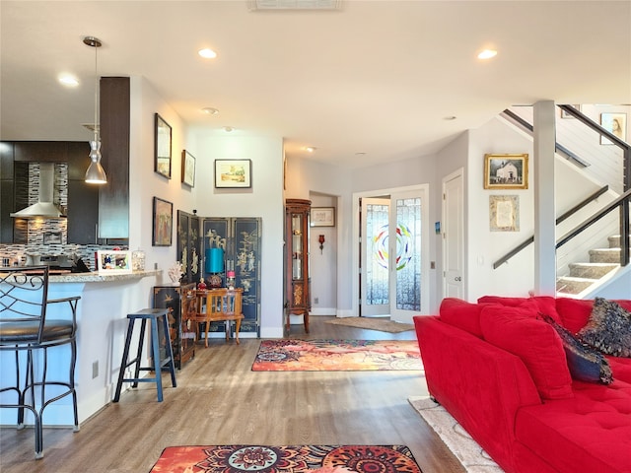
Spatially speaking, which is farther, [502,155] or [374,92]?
[502,155]

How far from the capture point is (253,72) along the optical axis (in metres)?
3.65

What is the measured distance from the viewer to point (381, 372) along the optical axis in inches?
162

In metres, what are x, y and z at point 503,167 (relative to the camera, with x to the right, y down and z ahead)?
(2.39, -0.88, 5.21)

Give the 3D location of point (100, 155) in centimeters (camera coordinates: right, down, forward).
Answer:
(-184, -69, 349)

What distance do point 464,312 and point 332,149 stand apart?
424 centimetres

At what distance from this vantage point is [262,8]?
2.63m

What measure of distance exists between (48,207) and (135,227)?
118 inches

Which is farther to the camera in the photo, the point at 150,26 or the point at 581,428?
the point at 150,26

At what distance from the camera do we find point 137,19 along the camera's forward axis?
283 cm

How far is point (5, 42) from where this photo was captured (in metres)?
3.17

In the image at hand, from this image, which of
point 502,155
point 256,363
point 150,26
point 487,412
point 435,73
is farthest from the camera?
point 502,155

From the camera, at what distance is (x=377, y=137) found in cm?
577

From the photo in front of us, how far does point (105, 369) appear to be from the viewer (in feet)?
10.6

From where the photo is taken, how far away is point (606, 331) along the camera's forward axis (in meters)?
2.96

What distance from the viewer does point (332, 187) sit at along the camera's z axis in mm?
7656

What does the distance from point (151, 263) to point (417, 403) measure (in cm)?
279

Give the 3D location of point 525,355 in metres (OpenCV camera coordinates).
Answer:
(1.05, 0.59, 2.04)

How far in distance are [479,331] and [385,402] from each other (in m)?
1.15

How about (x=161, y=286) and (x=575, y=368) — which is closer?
(x=575, y=368)

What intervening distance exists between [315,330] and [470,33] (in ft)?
15.4

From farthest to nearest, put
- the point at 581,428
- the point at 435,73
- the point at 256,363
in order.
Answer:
the point at 256,363
the point at 435,73
the point at 581,428

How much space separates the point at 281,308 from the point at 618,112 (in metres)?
6.05
